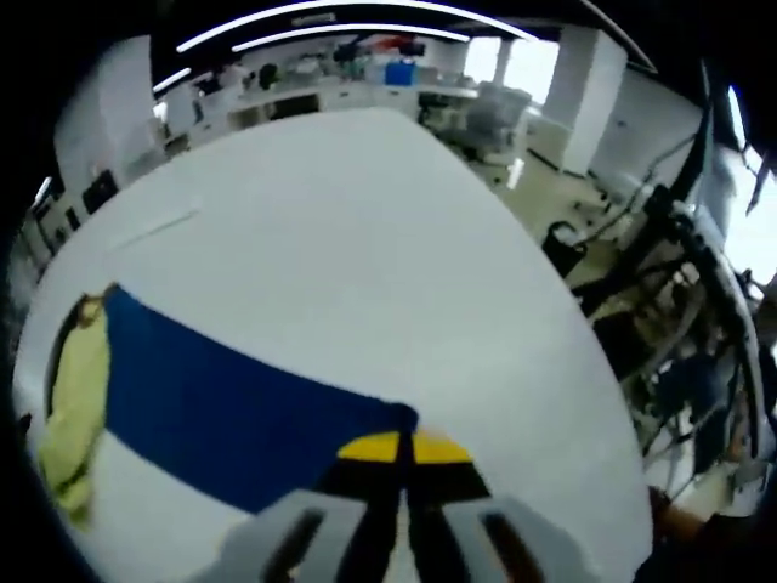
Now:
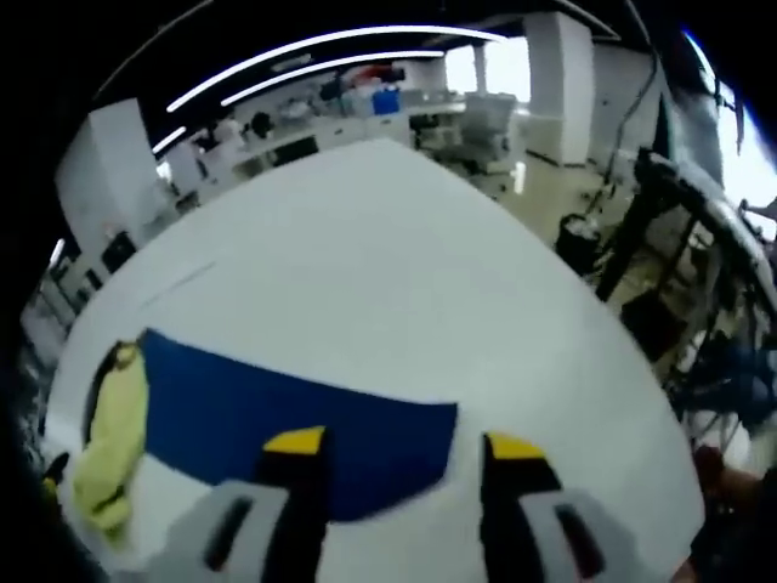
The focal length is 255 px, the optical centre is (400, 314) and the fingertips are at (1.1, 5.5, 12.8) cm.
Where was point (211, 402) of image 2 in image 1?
[170, 379]
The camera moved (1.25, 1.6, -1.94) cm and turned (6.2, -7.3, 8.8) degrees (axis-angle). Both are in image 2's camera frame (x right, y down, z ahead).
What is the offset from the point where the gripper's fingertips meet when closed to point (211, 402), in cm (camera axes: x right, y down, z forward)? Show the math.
In image 1: (170, 379)
Lens distortion: too large to triangulate
Depth by eye ≈ 17.7 cm
Right of the camera ≈ -17.4 cm
Down from the camera ≈ 8.1 cm
From the fingertips = (right, down, depth) − fingertips = (-17.4, 8.1, 17.7) − (1.1, 5.5, 12.8) = (-18.5, 2.6, 4.9) cm
Between the fingers? no
